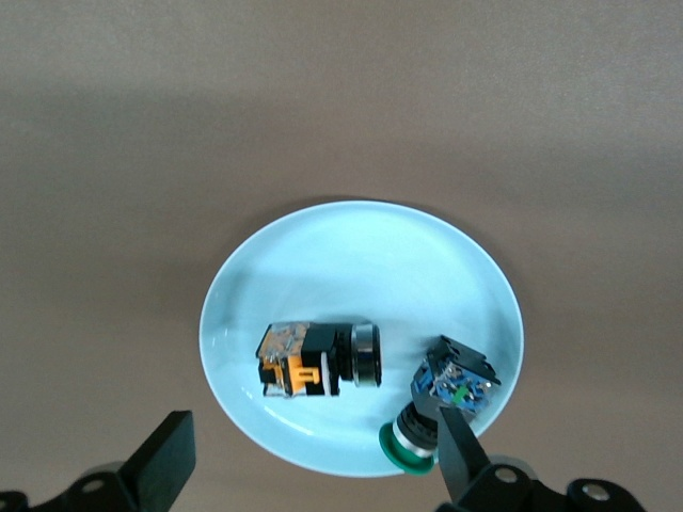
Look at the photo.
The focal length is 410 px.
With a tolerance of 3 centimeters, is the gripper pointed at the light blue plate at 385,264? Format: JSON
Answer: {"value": false}
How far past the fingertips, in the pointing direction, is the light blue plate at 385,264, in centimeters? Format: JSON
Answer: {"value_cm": 7.6}
